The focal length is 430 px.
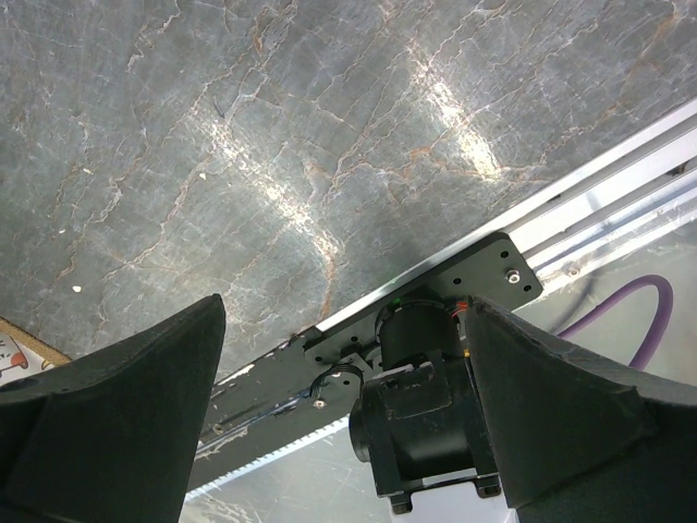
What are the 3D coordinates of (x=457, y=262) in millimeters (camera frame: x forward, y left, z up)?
(321, -83, 1)

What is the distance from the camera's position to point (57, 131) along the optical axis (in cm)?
27.5

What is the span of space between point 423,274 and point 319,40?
183 mm

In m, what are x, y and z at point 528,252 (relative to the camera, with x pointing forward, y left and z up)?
(0.327, -0.139, 0.008)

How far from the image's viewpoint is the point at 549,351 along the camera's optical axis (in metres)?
0.09

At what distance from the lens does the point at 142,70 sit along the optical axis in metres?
0.25

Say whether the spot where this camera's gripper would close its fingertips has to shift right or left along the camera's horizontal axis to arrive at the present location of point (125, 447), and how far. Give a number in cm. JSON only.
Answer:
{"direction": "left", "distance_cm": 4.3}

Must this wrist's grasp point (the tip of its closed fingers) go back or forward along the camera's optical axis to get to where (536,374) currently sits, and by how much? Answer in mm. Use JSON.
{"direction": "back", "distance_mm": 56}

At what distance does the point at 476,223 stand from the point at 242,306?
200 millimetres

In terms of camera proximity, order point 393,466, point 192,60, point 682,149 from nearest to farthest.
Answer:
point 393,466
point 192,60
point 682,149

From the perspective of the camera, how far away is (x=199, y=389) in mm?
125

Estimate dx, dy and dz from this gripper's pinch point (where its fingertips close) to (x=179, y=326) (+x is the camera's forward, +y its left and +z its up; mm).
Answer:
(-36, 44, 0)

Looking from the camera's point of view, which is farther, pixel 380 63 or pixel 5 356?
pixel 5 356

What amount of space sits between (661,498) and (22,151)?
361 mm

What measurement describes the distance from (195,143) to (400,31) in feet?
0.48

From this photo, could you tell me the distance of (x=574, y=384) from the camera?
0.254 ft

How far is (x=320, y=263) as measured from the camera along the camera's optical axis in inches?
13.11

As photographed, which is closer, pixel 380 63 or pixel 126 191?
pixel 380 63

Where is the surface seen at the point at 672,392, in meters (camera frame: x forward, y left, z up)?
(0.066, -0.051, -0.020)

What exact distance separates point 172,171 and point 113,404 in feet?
0.79

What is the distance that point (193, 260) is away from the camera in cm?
33.2

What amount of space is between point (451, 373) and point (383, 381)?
42mm

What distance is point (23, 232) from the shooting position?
317mm

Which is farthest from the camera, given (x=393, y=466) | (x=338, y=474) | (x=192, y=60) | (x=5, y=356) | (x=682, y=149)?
(x=338, y=474)

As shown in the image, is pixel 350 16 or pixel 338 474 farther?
pixel 338 474

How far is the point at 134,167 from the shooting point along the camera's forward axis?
289mm

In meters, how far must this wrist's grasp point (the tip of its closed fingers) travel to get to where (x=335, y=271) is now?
0.19
